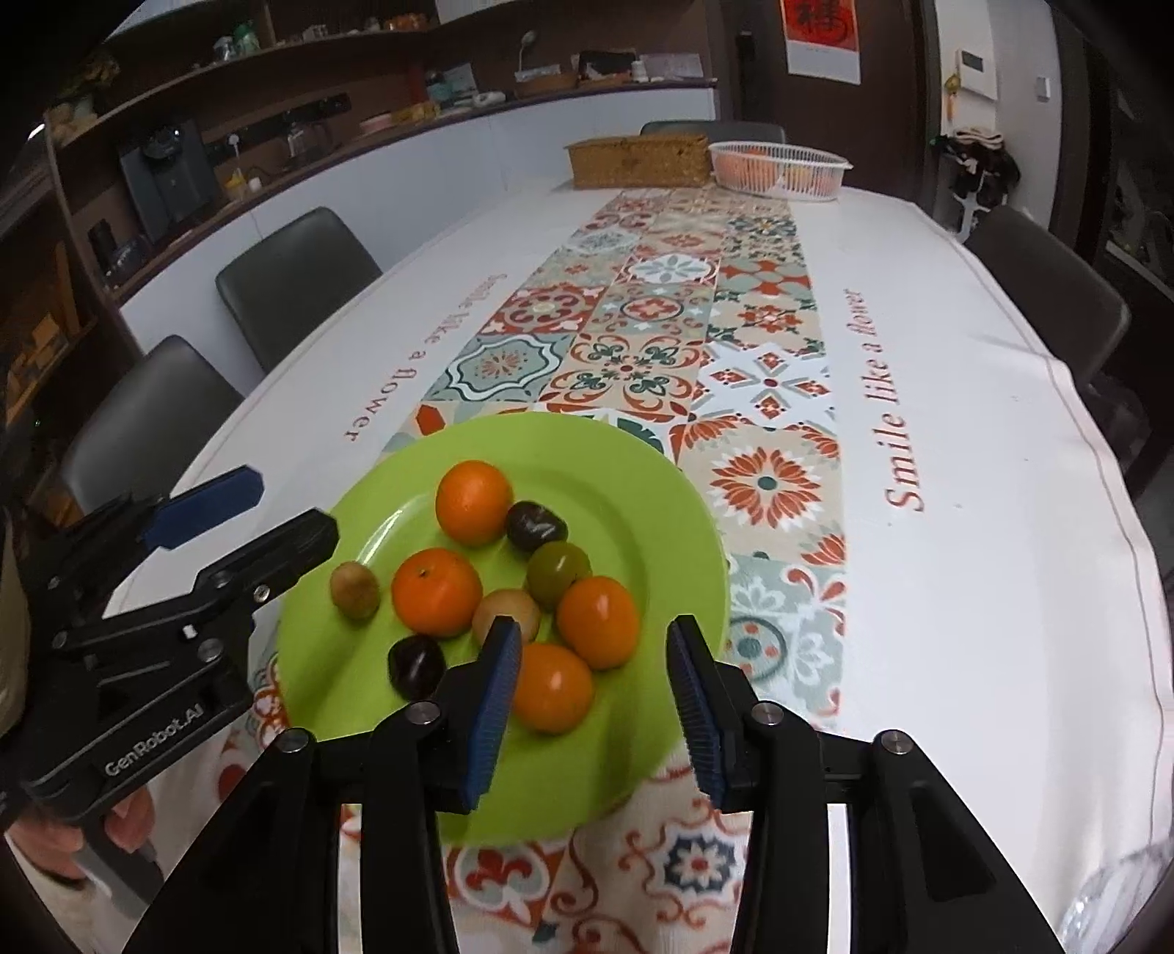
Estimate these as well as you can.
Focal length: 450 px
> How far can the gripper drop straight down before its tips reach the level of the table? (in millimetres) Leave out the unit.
60
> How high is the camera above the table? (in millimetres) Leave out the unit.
182
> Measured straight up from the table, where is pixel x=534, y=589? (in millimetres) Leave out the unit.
25
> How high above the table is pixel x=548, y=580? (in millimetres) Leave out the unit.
28
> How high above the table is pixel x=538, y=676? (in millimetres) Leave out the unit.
31
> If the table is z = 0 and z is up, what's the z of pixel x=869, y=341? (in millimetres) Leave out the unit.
0
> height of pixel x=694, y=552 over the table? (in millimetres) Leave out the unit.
20
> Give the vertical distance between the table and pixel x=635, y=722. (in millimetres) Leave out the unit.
17
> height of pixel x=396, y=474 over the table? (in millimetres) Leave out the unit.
20
